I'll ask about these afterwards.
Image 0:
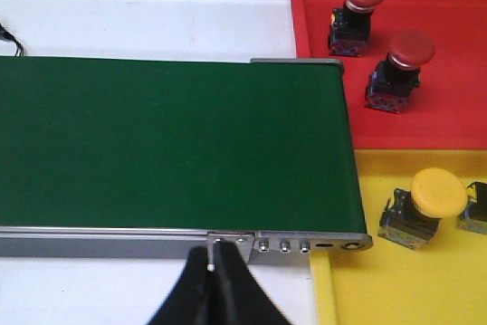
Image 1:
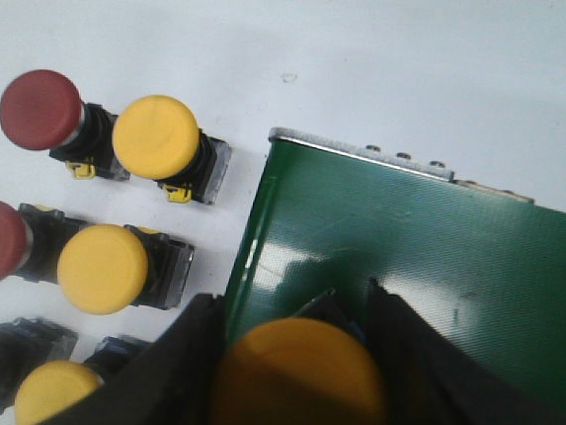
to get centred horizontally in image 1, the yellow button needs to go right.
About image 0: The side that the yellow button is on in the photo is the right.
